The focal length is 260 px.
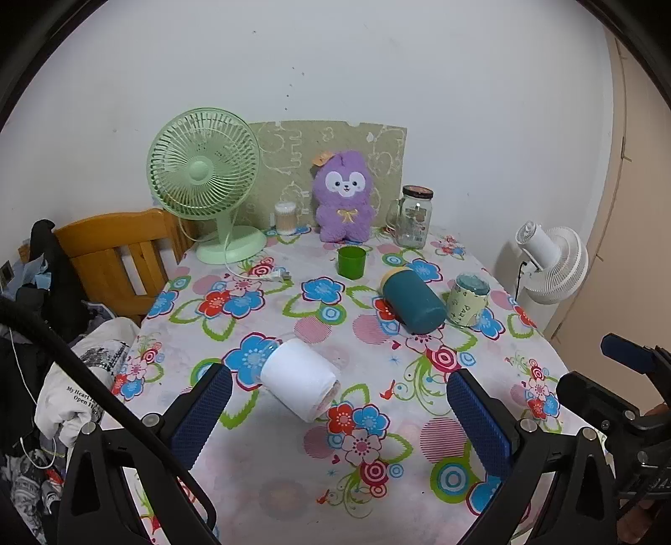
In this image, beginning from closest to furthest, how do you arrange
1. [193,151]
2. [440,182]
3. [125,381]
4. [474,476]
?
[474,476] < [125,381] < [193,151] < [440,182]

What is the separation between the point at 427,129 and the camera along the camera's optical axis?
21.66 inches

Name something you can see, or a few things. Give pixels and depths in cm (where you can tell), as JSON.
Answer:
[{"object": "pale printed mug", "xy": [468, 300], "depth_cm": 35.0}, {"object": "white cup", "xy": [300, 380], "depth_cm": 23.3}, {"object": "teal tumbler", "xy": [413, 304], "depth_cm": 35.3}, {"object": "purple plush toy", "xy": [344, 197], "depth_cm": 54.8}, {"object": "table", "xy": [260, 482], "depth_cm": 19.3}, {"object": "glass jar", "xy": [414, 218]}]

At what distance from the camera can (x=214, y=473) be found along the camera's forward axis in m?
0.192

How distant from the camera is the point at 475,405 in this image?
0.265 ft

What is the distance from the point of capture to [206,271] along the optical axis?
485 mm

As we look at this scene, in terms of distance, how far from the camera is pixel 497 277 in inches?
34.58

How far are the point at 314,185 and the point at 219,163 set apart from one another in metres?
0.252

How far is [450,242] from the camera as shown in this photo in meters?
0.644

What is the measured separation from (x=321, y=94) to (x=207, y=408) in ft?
2.104

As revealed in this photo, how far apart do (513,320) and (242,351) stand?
0.457 meters

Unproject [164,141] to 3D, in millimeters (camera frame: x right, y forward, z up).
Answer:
(-297, 310, 258)

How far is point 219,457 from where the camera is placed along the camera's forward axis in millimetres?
208

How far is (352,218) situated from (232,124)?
328mm

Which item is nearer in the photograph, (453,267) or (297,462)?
(297,462)

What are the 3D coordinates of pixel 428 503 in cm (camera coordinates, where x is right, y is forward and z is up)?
(8.8, 17.5, -20.5)

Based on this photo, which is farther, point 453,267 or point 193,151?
point 453,267

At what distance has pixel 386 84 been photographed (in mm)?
471
